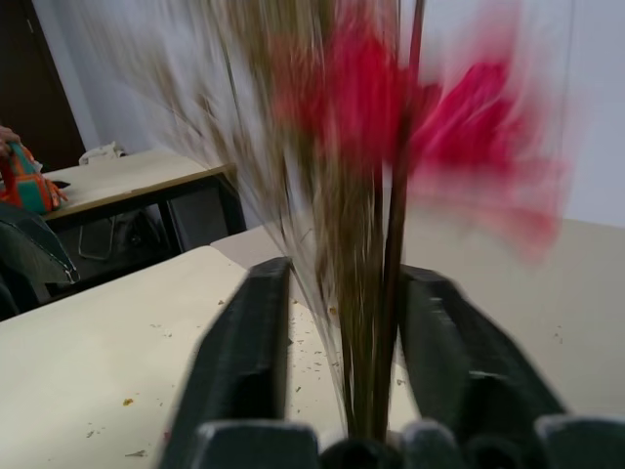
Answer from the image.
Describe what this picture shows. A blurry bunch of dried stems and pinkish-red flowers stands between dark gripper fingers above a pale tabletop scattered with small bits of debris, with another table and a colorful bag in the background.
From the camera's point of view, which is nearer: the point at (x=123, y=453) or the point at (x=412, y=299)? the point at (x=412, y=299)
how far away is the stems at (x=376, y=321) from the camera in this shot about 9.1 cm
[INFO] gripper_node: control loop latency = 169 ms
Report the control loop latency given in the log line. The control loop latency is 169 ms.
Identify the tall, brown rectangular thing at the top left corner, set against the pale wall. It looks like a door.
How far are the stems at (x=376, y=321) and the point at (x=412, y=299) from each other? about 1.2 cm
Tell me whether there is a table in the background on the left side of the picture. Yes, there is a table in the background on the left.
